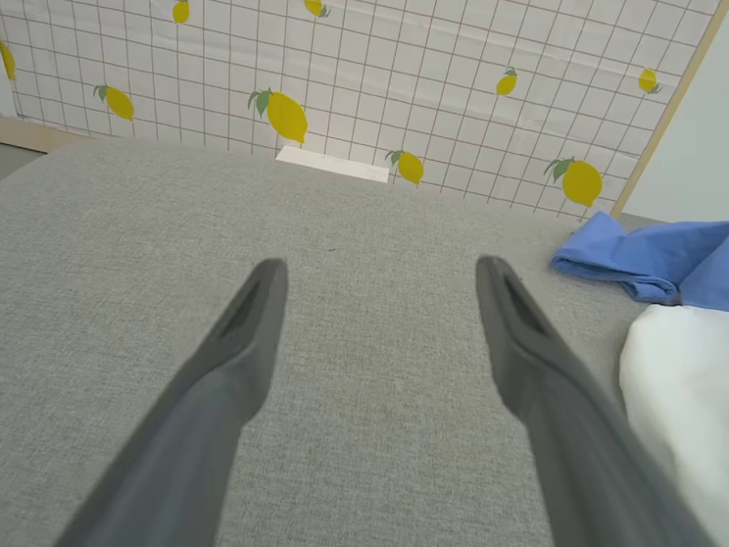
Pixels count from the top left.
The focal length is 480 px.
depth reading for the spot at x=606, y=373: 27.1cm
the spot at x=499, y=338 camera distance: 8.8cm
camera-to-spot at x=88, y=254 distance: 28.6cm
the spot at x=9, y=304 camera distance: 24.8cm
the spot at x=427, y=32 observed depth: 78.0cm
sensor-to-spot at x=418, y=124 distance: 87.9cm
the spot at x=88, y=254 to the spot at x=427, y=32 dist: 69.2cm
Euclidean the spot at x=418, y=124–the spot at x=499, y=338: 84.8cm
